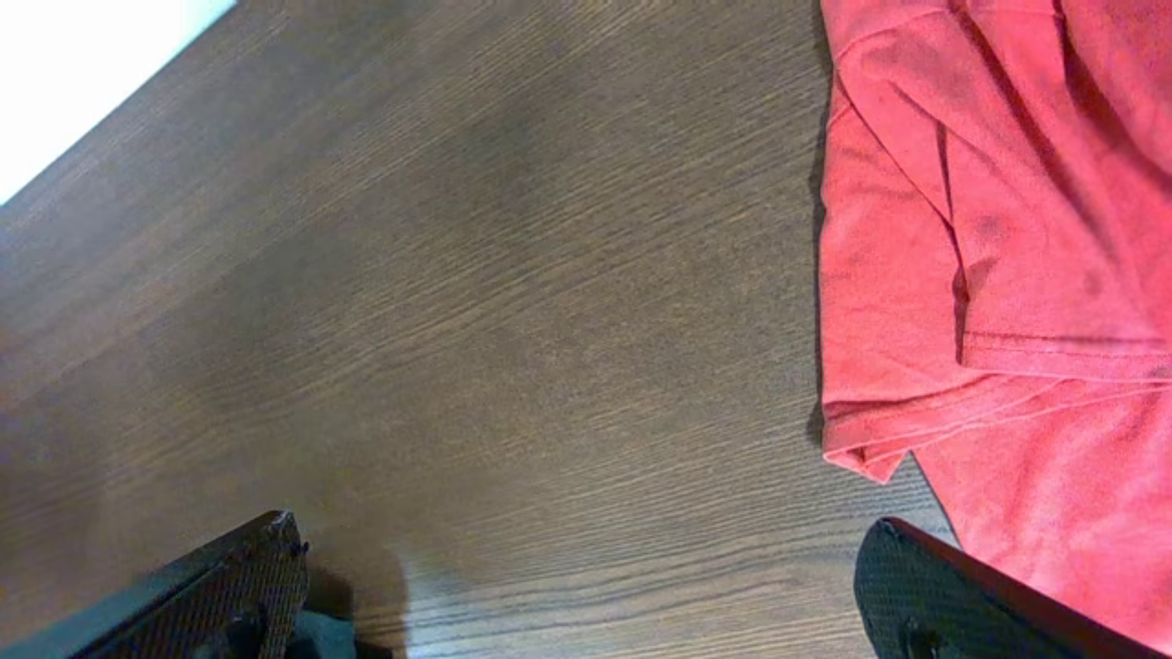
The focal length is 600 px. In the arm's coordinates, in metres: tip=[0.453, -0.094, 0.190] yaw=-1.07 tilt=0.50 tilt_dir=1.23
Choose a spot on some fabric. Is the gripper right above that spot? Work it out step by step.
Fabric: pixel (995, 264)
Spot straight below the gripper: (728, 378)
Offset right in the picture ≈ 0.102 m
Offset up in the picture ≈ 0.053 m
Picture right, in the arm's axes = (cos(yaw), sin(yaw)) = (cos(-1.07), sin(-1.07)) = (0.480, -0.877)
Picture up, in the arm's axes = (-sin(yaw), cos(yaw)) = (0.877, 0.480)
Move = offset right × picture right + offset up × picture up = 0.102 × (0.480, -0.877) + 0.053 × (0.877, 0.480) = (0.095, -0.064) m
Goal = tip + move = (0.453, -0.094) + (0.095, -0.064) = (0.548, -0.158) m
Length of the move = √(0.095² + (-0.064)²) = 0.115 m
Lined up (within 0.02 m)? 0.115 ≥ 0.02, so no
